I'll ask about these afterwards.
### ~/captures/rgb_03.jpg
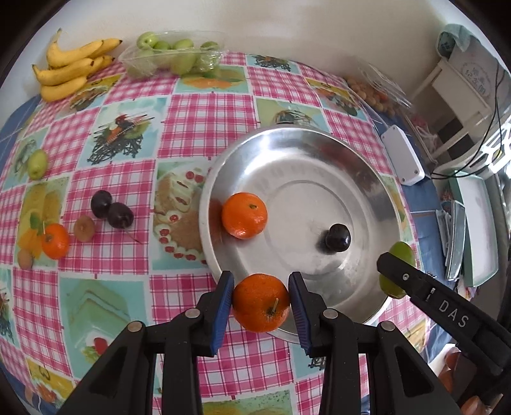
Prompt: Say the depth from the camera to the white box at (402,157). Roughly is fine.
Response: approx. 28 centimetres

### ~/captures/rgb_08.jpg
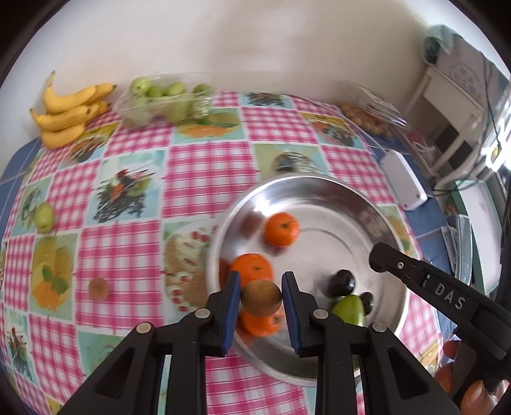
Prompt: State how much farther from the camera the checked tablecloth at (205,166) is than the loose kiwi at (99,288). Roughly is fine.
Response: approx. 11 centimetres

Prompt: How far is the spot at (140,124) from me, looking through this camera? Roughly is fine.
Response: approx. 26 centimetres

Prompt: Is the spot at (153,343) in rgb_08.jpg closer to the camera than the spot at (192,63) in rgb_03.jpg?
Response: yes

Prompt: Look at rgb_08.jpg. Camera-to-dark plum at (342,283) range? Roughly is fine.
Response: approx. 19 centimetres

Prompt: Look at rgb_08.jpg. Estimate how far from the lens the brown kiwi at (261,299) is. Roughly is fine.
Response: approx. 11 centimetres

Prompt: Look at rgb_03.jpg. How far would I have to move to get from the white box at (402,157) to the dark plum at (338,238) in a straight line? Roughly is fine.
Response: approx. 25 centimetres

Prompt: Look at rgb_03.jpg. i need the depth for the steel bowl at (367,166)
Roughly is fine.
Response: approx. 22 centimetres

